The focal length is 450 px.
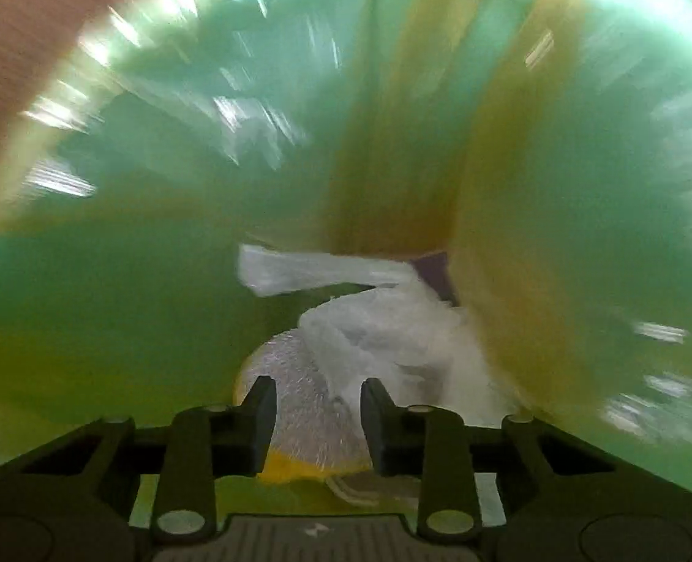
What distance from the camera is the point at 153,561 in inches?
1.78

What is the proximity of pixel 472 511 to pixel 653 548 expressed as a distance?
1.11 inches

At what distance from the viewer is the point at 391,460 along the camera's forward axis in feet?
0.28

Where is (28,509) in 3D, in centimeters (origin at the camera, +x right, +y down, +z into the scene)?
(-4.5, 3.3, 4.8)

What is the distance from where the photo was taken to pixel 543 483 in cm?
6.2

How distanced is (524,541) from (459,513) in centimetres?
1.1

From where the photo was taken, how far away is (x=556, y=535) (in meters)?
0.05

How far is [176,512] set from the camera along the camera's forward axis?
5.6cm

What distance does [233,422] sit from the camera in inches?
3.48

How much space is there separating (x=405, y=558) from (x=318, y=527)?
0.50 inches

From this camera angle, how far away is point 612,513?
0.171ft

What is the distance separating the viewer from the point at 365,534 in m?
0.05

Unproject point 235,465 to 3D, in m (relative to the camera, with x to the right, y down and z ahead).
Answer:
(-0.021, 0.037, 0.084)

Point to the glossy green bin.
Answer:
(126, 264)

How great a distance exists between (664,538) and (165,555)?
0.222 ft
